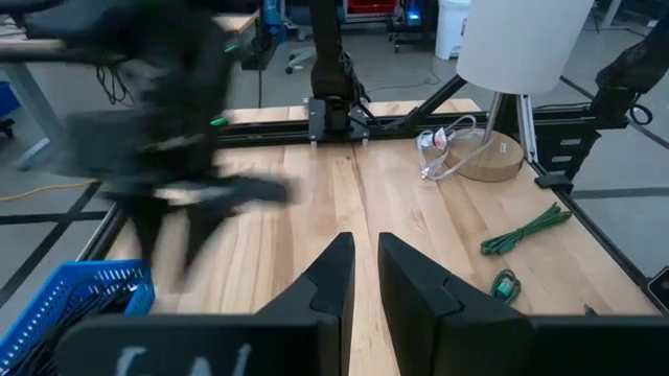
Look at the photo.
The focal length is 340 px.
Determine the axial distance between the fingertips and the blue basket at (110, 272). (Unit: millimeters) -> About 256 millimeters
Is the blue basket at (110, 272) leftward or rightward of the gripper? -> Left
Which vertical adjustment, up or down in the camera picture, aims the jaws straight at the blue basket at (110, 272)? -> Down
